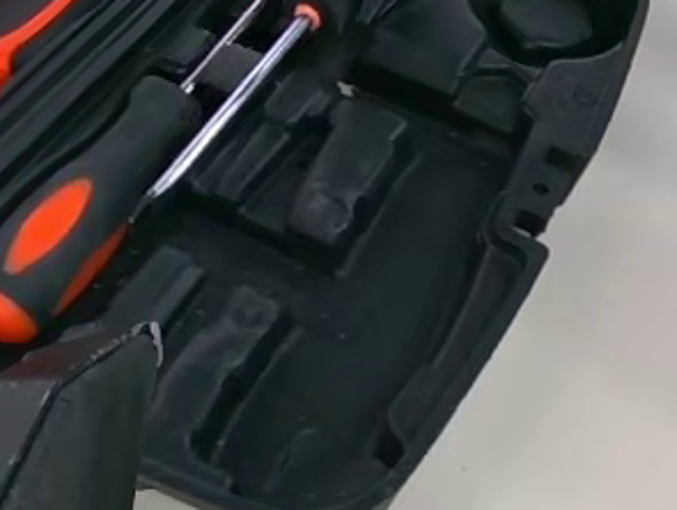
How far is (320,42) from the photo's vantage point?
0.29 metres

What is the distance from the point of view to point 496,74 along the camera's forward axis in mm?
296

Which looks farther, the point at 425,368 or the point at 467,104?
the point at 467,104

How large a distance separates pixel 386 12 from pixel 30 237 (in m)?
0.14

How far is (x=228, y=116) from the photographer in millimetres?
267

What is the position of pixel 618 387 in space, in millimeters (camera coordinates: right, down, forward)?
(79, 37, 249)

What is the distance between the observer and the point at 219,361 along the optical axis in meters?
0.22

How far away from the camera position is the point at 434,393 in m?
0.22

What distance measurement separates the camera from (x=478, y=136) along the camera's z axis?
287 mm

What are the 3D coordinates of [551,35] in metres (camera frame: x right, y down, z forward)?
(0.072, -0.074, 0.307)

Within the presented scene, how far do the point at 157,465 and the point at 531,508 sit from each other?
9.5 cm

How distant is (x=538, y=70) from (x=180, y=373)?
158mm

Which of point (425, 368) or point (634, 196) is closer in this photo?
point (425, 368)

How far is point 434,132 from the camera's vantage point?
11.36 inches

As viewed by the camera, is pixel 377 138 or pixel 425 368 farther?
pixel 377 138

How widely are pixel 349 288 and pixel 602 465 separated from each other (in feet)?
0.27

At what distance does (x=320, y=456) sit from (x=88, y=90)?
12.7 centimetres

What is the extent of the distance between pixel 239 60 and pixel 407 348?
0.11 metres

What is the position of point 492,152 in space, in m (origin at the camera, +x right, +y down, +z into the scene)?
(0.048, -0.032, 0.284)

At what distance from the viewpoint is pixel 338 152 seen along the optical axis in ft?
0.86

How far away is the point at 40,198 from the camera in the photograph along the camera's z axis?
9.61 inches
